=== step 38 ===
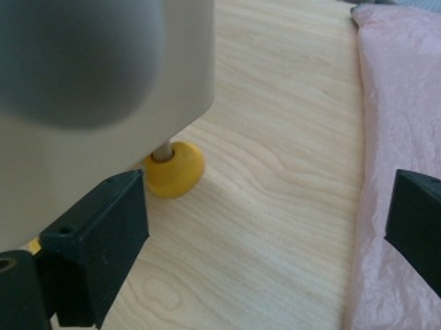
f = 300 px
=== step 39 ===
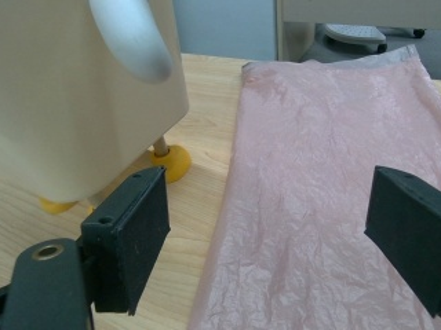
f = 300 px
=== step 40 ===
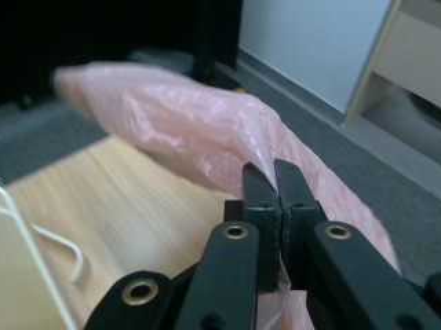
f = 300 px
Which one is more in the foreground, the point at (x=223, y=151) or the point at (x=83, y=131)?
The point at (x=223, y=151).

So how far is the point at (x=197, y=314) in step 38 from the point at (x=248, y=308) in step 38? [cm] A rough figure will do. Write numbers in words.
Three centimetres.

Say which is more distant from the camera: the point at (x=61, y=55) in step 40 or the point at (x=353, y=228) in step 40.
The point at (x=61, y=55) in step 40.

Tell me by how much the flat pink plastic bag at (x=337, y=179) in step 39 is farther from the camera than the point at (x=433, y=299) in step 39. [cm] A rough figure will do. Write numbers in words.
Twenty-one centimetres.

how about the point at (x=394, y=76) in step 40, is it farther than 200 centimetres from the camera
No.

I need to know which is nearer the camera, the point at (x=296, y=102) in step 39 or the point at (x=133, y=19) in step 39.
The point at (x=133, y=19) in step 39.

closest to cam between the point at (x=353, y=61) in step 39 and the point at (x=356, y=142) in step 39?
The point at (x=356, y=142) in step 39.

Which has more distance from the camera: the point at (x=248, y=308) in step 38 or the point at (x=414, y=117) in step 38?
The point at (x=414, y=117) in step 38.

